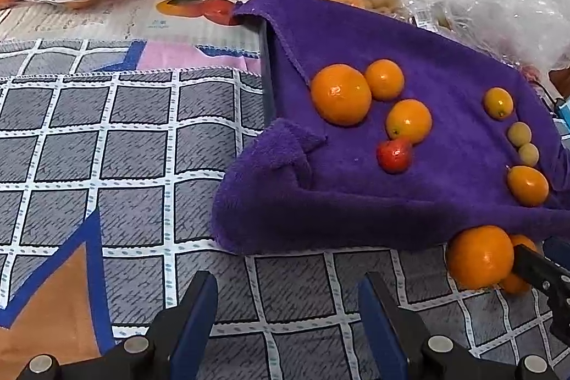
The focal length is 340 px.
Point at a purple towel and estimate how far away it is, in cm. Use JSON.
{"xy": [292, 172], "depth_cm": 14.9}
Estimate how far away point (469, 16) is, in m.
0.307
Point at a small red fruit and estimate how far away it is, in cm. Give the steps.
Location: (396, 152)
Edge pixels: (394, 139), (394, 173)
Span in the image = 173 - 139 = 34 px
Actual span ≈ 2.1 cm
Depth = focal length × actual span / span in the image = 340 × 2.1 / 34 = 21.0 cm
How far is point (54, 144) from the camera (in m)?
0.162
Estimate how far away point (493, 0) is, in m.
0.280
